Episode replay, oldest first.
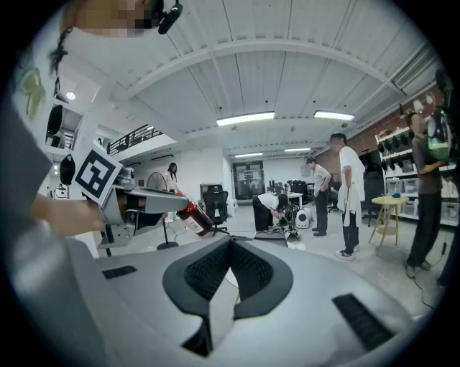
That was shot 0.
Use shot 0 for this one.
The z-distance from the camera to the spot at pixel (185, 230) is 9 feet.
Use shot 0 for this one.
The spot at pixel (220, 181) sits 13 feet from the camera.
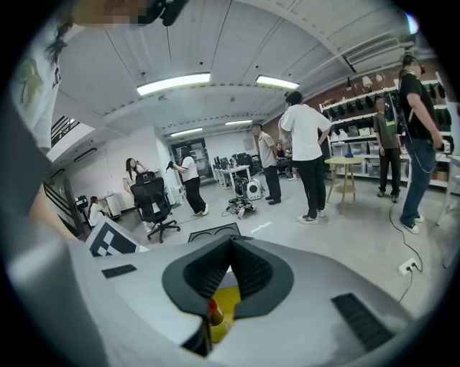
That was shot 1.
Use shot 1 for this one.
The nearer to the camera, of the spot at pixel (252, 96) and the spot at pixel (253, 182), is the spot at pixel (253, 182).
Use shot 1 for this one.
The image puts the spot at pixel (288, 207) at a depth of 6 feet.
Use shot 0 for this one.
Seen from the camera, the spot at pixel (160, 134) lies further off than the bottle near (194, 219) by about 10 feet.
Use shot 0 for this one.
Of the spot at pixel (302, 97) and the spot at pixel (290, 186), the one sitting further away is the spot at pixel (290, 186).
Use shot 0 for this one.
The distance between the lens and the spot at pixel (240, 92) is 6 feet.
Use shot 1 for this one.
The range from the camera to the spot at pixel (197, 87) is 7 feet.
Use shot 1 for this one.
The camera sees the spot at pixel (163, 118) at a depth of 9 feet.
